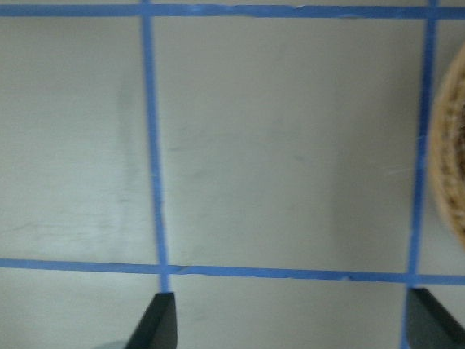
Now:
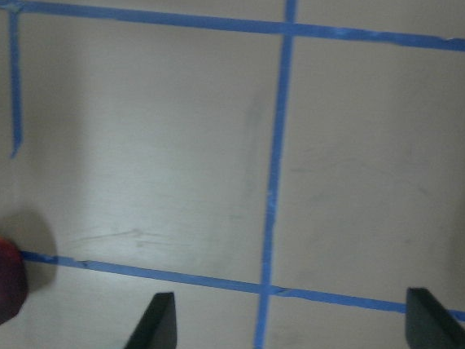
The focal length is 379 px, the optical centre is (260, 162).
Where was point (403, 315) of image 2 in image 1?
[301, 280]
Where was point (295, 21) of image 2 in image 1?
[150, 2]
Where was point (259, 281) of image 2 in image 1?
[156, 262]
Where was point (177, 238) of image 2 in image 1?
[71, 228]
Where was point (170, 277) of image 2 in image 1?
[71, 267]
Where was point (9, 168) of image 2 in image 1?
out of view
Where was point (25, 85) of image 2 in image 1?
out of view
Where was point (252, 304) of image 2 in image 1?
[154, 285]
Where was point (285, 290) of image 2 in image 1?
[182, 268]
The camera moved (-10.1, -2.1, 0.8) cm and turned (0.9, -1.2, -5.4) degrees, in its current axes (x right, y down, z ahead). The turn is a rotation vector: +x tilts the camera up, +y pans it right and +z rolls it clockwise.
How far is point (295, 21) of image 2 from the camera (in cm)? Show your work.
In image 1: (150, 2)
Lens distortion: small
Without the rotation = (150, 2) rotated by (-0.9, 1.2, 5.4) degrees = (174, 1)
Shift in x = 174 - 295 = -121 px
Pixels from centre = 174 - 260 = -86 px
Depth = (focal length · move right - pixels from centre · move ahead) / shift = (379 · (-10.1) - (-86) · 0.8) / (-121) = (-3827.9 - (-68.8)) / (-121) = -3759.1 / (-121) = 31.1 cm
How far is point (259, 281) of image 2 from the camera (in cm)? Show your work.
In image 1: (156, 262)
Lens distortion: small
Without the rotation = (156, 262) rotated by (-0.9, 1.2, 5.4) degrees = (155, 258)
Shift in x = 155 - 259 = -104 px
Pixels from centre = 155 - 260 = -105 px
Depth = (focal length · move right - pixels from centre · move ahead) / shift = (379 · (-10.1) - (-105) · 0.8) / (-104) = (-3827.9 - (-84)) / (-104) = -3743.9 / (-104) = 36.0 cm
